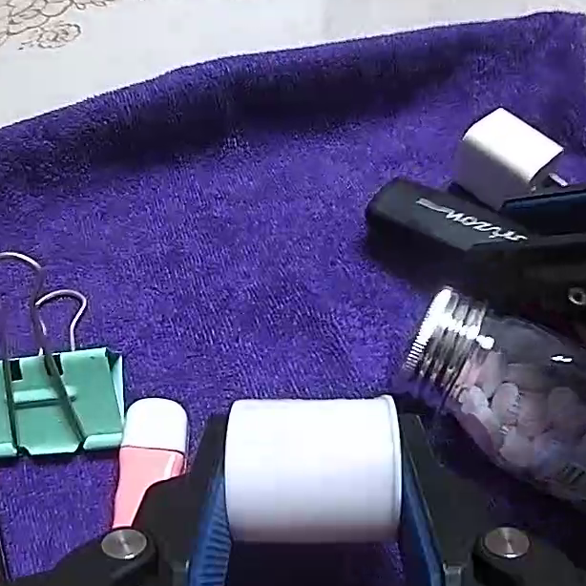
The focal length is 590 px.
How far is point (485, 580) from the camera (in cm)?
7.3
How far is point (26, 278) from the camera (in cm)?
17.1
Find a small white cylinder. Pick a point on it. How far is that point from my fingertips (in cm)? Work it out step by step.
Where the fingertips would meet: at (311, 439), depth ≈ 13.1 cm
Small white cylinder: at (312, 471), depth ≈ 9.9 cm
Forward = object depth - fingertip depth = 9.9 - 13.1 = -3.2 cm
Right of the fingertips ≈ 0.0 cm
Down from the fingertips ≈ -0.2 cm
Total distance = √(forward² + right² + down²) = √((-3.2)² + 0.0² + (-0.2)²) = 3.2 cm
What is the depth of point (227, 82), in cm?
19.2
